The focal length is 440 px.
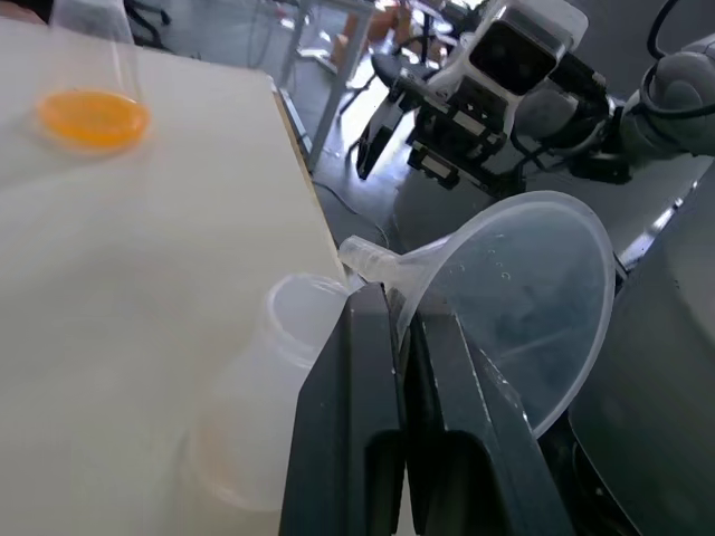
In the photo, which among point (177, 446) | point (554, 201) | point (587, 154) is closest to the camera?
point (554, 201)

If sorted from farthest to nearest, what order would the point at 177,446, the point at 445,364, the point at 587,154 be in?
the point at 587,154 > the point at 177,446 > the point at 445,364

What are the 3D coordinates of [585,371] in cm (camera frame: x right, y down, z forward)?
(6.0, 2.6, 11.5)

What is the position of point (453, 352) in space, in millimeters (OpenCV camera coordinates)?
(14, 12, 67)

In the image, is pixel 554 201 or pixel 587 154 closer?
pixel 554 201

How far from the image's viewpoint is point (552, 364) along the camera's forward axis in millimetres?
117

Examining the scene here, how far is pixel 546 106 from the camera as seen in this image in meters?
0.35

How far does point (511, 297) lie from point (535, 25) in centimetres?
19.8

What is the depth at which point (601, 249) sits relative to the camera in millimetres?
109

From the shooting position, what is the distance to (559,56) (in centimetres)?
24.7

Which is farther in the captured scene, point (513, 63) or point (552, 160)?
point (552, 160)

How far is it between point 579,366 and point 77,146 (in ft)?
1.38

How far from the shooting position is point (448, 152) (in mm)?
300

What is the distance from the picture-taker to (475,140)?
0.29m

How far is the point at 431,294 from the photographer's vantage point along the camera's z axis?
0.264ft

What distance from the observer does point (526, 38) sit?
23.8cm

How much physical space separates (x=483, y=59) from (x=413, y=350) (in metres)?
0.24

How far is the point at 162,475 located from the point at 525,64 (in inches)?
11.88

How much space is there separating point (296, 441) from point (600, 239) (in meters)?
0.09

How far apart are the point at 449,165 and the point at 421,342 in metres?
0.26

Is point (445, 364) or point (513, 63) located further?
point (513, 63)

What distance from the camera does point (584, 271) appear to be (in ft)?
0.37

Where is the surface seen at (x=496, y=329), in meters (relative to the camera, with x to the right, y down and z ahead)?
(0.038, 0.016, 0.121)
